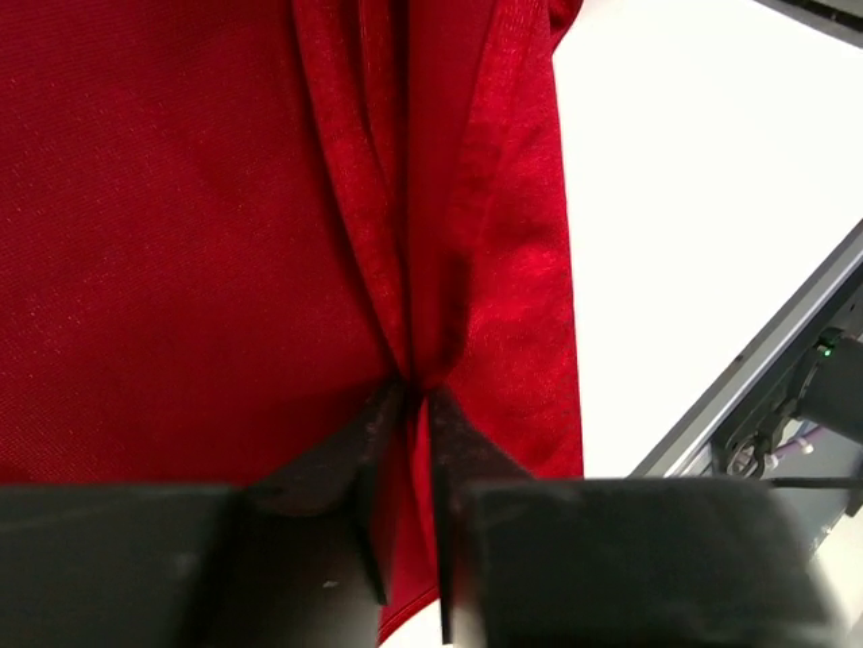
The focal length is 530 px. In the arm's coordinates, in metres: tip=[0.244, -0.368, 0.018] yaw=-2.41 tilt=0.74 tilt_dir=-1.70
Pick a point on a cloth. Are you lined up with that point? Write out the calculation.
Cloth: pixel (277, 205)
Where the gripper would land, going straight down: (414, 389)
Error right in the image ≈ -0.031 m
Error up in the image ≈ 0.055 m
Image right, in the arm's axes = (cos(yaw), sin(yaw)) = (cos(-2.41), sin(-2.41)) = (-0.744, -0.668)
Image up, in the arm's axes = (-sin(yaw), cos(yaw)) = (0.668, -0.744)
Move = error right × image right + error up × image up = -0.031 × (-0.744, -0.668) + 0.055 × (0.668, -0.744) = (0.060, -0.020) m
Goal = tip + move = (0.244, -0.368) + (0.060, -0.020) = (0.304, -0.388) m
Length of the move = √(0.060² + (-0.020)²) = 0.063 m
Lined up (within 0.02 m)? 0.063 ≥ 0.02, so no
